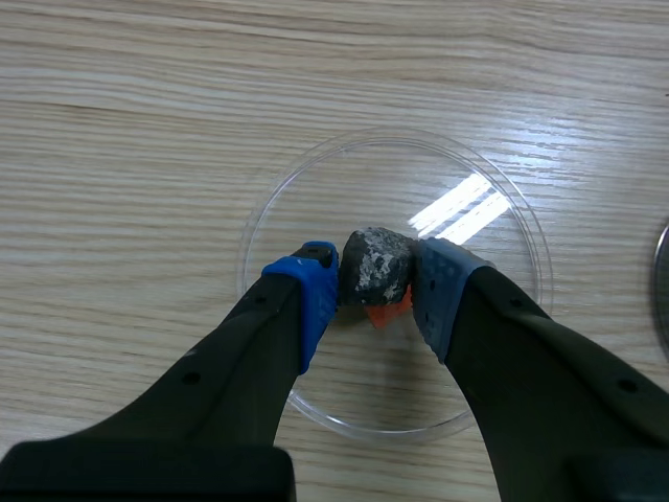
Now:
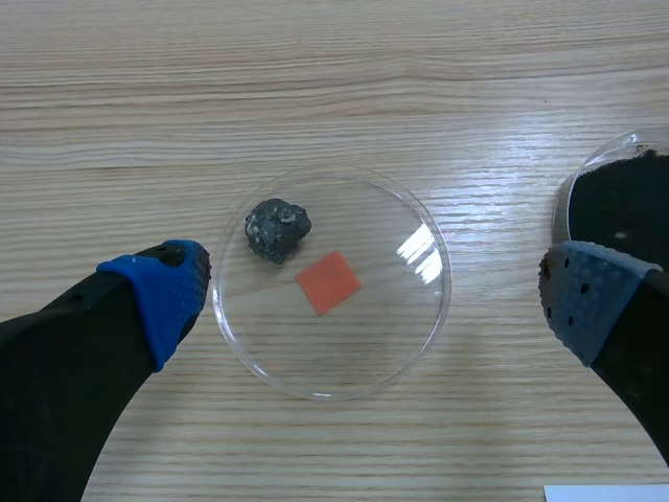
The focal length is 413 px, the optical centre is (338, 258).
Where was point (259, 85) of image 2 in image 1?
[291, 20]
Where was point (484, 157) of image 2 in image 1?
[575, 160]
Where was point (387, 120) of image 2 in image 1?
[455, 93]
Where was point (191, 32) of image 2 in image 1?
out of view
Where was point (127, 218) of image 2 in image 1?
[97, 178]
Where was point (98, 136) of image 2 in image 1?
[69, 61]
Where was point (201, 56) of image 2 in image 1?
out of view
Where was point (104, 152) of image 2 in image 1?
[74, 84]
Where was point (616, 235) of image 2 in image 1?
out of view
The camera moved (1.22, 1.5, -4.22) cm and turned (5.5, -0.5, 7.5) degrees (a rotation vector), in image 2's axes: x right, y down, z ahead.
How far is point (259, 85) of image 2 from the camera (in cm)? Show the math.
Match in image 1: (291, 20)
Lens distortion: small
Corrected for the turn = (291, 20) rotated by (-5.5, 0.5, -7.5) degrees = (270, 78)
Shift in x = 270 - 259 = 11 px
Pixels from centre = 270 - 338 = -68 px
Depth = (focal length * move right - pixels from centre * move ahead) / shift = (413 * 1.22 - (-68) * (-4.22)) / 11 = (503.86 - 286.96) / 11 = 216.9 / 11 = 19.7 cm
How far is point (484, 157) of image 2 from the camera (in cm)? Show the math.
Match in image 1: (575, 160)
Lens distortion: small
Corrected for the turn = (575, 160) rotated by (-5.5, 0.5, -7.5) degrees = (563, 171)
Shift in x = 563 - 484 = 79 px
Pixels from centre = 563 - 338 = 225 px
Depth = (focal length * move right - pixels from centre * move ahead) / shift = (413 * 1.22 - 225 * (-4.22)) / 79 = (503.86 - (-949.5)) / 79 = 1453.36 / 79 = 18.4 cm
